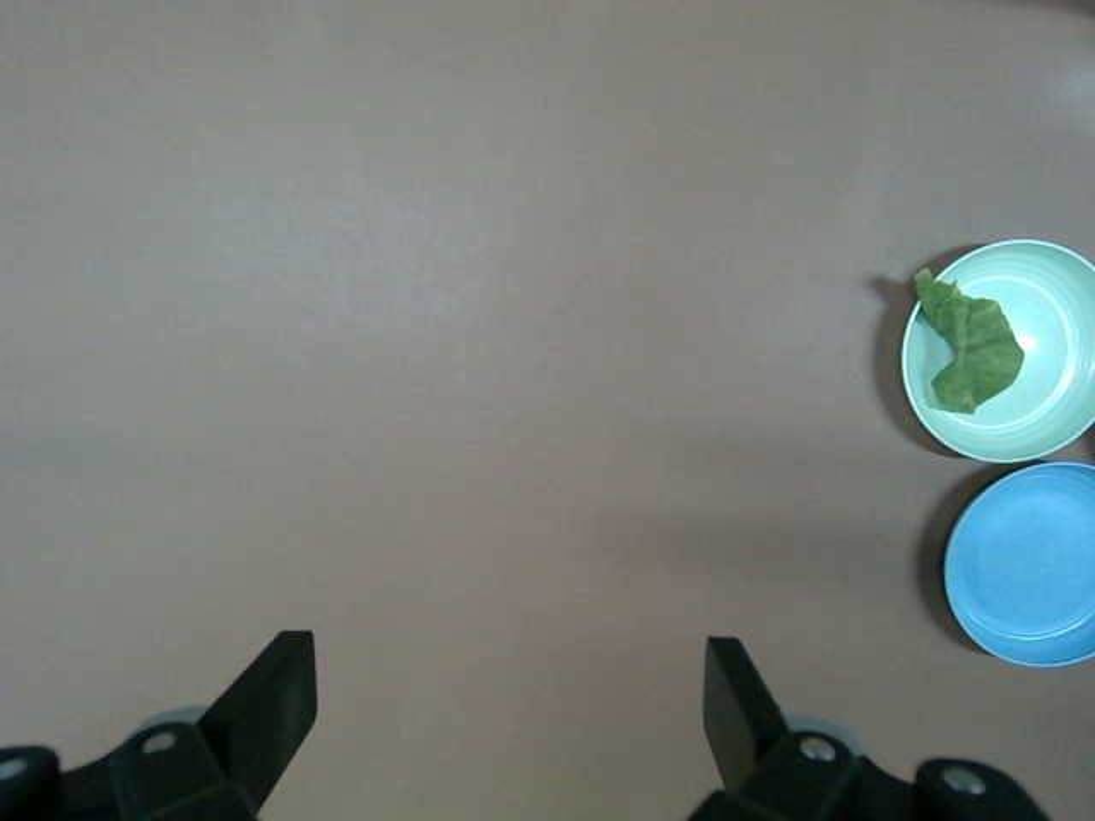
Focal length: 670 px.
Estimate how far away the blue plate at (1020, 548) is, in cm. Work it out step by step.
Actual size ~ 18.5 cm
Edge pixels: (1019, 471), (1019, 662)
Apparent size = 662 - 471 = 191 px
Depth = focal length * actual size / apparent size = 670 * 18.5 / 191 = 64.9 cm
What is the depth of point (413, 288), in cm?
60.8
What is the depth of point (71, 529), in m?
0.635
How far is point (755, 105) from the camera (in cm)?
58.9
